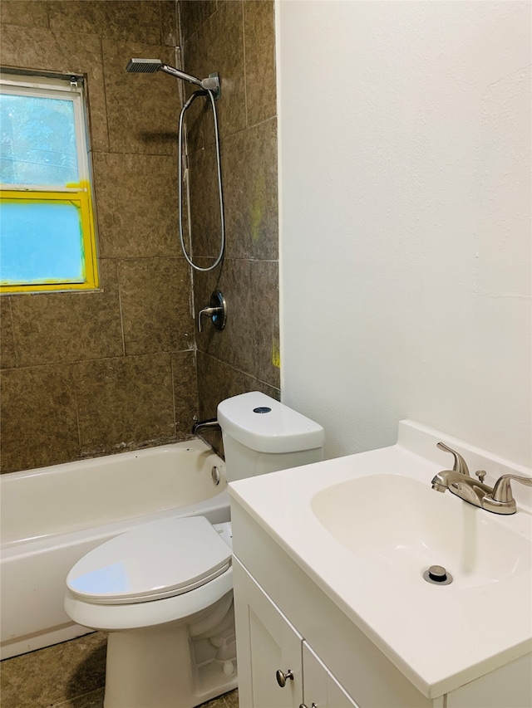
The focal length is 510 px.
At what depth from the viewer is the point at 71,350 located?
236cm

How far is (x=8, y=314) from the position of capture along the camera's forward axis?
221 centimetres

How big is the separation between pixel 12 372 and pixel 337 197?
65.6 inches

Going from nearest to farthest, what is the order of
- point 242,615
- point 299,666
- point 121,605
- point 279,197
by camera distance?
point 299,666 < point 242,615 < point 121,605 < point 279,197

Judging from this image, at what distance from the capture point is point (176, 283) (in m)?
2.53

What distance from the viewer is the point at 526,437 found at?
904 millimetres

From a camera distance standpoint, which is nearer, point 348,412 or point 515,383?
point 515,383

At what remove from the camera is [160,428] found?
2617 mm

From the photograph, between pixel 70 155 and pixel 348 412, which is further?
pixel 70 155

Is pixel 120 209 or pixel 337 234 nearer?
pixel 337 234

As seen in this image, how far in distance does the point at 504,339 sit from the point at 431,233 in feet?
0.90

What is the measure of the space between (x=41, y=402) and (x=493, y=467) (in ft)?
6.53

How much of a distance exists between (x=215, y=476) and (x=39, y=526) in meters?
0.80

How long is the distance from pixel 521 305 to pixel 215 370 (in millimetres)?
1625

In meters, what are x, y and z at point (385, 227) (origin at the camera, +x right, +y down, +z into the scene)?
(0.28, -0.29, 1.18)

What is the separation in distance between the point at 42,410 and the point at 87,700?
1.20 meters

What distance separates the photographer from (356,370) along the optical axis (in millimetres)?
1345

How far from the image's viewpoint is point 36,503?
2.25 metres

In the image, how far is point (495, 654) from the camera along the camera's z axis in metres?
0.59

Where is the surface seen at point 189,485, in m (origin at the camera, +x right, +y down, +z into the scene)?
(-0.37, 0.63, 2.47)

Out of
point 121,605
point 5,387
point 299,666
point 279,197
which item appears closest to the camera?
point 299,666

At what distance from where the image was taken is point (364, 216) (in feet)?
4.10

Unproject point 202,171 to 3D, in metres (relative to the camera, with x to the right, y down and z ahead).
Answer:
(-0.28, -0.80, 2.25)
